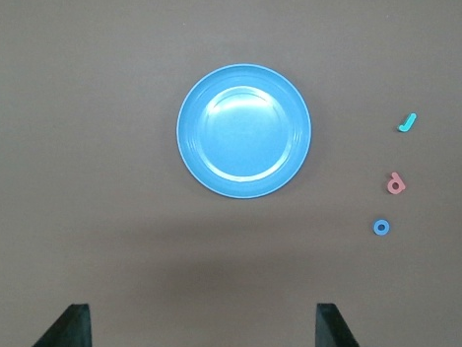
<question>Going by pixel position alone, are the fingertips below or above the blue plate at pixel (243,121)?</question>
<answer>below</answer>
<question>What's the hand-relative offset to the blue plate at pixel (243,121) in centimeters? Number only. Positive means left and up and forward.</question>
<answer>[-3.3, +9.5, +42.8]</answer>
